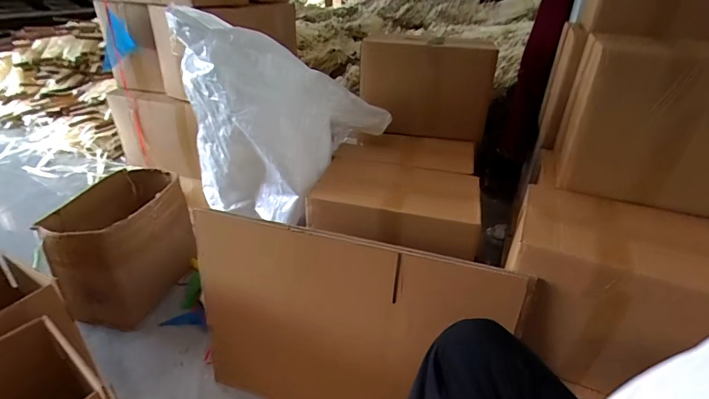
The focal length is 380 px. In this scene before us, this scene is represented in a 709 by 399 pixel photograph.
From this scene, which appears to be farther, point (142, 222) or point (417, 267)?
point (142, 222)

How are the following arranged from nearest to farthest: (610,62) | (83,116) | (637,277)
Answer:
(637,277) < (610,62) < (83,116)

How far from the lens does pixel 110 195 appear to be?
109.6cm

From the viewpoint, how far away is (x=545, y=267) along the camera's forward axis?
0.587 metres

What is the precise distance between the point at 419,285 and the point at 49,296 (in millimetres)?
664

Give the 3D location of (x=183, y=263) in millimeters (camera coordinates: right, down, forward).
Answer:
(-504, 189, 1141)

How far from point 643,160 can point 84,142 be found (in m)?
2.251

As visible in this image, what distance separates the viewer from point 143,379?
35.80 inches

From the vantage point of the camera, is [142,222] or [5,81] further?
[5,81]

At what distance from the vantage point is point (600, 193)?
0.707 metres

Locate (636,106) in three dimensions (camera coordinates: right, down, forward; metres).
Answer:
(0.463, -0.153, 0.624)

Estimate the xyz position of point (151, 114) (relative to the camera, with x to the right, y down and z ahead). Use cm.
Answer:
(-60.3, -25.2, 115.5)

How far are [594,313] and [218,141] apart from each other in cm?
74.0

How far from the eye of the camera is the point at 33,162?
6.682 ft

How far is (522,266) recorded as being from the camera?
60.3 centimetres

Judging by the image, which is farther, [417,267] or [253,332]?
[253,332]

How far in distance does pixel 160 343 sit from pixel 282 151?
636 mm

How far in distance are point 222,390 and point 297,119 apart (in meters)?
0.649

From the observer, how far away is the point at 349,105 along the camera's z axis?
35.92 inches

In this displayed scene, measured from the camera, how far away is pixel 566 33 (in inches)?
32.96

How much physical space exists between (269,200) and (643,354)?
72.2 centimetres

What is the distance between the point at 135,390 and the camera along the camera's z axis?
0.885 metres

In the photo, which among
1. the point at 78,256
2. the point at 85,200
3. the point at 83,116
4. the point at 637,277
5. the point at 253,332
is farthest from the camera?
the point at 83,116
